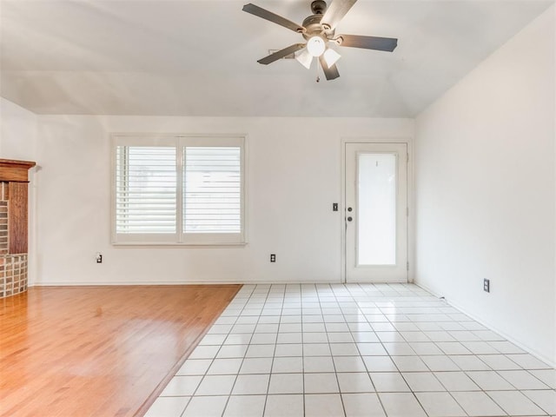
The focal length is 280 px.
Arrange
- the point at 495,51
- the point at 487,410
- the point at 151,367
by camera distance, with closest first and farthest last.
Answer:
the point at 487,410, the point at 151,367, the point at 495,51

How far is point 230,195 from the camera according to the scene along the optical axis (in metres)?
3.97

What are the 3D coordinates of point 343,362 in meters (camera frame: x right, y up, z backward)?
(0.45, -1.07, -1.92)

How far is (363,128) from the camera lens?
13.1ft

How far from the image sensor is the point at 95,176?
3.94m

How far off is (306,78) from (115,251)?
11.3 ft

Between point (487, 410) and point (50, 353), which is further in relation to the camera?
point (50, 353)

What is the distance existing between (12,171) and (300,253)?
12.6 feet

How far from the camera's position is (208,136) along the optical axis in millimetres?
3973

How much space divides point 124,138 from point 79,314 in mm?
2343

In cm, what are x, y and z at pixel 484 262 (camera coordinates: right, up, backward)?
(191, -50, -257)

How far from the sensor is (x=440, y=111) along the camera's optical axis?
329cm

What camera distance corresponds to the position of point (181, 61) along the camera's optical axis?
113 inches

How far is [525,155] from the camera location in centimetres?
212

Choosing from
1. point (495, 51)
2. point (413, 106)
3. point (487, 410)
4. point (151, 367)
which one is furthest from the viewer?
point (413, 106)

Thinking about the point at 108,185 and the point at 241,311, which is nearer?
the point at 241,311

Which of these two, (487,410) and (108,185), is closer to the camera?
(487,410)

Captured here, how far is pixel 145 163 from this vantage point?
396 centimetres

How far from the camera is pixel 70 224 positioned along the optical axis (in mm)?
3908

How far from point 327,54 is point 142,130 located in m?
2.99

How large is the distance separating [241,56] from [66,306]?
130 inches

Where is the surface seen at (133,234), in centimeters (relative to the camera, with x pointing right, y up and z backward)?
(-204, -37, -394)

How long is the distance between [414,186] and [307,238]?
1706 mm
